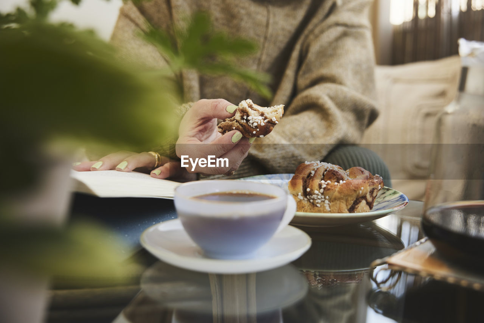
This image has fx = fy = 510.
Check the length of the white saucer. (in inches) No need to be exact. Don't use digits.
Six inches

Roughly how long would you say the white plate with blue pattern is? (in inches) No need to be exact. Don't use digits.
Seven inches

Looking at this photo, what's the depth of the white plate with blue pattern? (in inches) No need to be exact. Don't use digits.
Twenty-two inches

